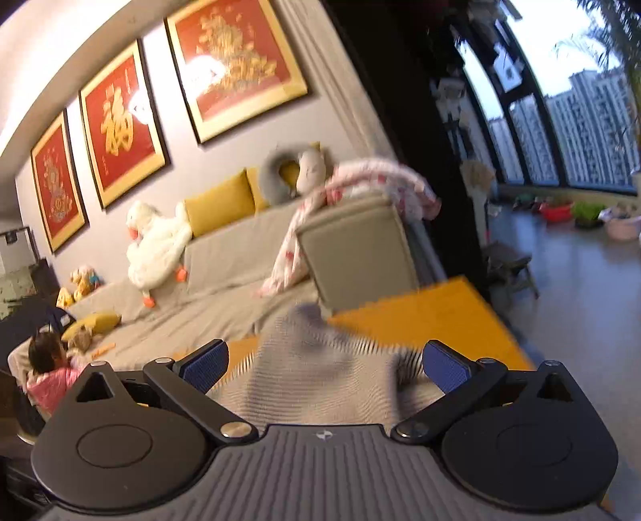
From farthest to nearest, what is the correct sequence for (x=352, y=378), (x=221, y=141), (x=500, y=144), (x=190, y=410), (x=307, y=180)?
(x=500, y=144), (x=221, y=141), (x=307, y=180), (x=352, y=378), (x=190, y=410)

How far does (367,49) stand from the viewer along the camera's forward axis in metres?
0.92

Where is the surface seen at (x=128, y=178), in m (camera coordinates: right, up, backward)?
(-1.282, 0.608, -1.571)

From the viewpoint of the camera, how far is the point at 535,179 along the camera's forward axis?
2523 mm

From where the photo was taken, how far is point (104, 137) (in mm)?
1512

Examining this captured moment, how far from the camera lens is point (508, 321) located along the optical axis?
107.6 centimetres

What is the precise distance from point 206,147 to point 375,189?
1.19 meters

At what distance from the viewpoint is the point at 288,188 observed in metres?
1.31

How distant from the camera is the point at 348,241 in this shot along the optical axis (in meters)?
0.68

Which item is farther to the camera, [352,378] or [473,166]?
[473,166]

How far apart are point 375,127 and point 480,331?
942 mm

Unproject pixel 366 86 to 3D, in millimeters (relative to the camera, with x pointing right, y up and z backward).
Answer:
(155, 689, -951)

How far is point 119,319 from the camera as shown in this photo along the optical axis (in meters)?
1.53

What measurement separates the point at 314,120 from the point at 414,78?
0.58 meters

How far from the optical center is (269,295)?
943mm

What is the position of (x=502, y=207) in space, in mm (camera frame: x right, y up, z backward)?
(2016, 730, -2903)

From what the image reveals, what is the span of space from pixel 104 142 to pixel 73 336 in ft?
4.37

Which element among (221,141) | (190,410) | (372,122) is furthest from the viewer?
(221,141)

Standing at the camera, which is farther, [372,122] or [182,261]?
[182,261]

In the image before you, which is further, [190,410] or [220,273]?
[220,273]

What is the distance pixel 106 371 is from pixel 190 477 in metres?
0.06

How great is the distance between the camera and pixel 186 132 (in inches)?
58.27

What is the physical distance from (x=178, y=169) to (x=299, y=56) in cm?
95.0
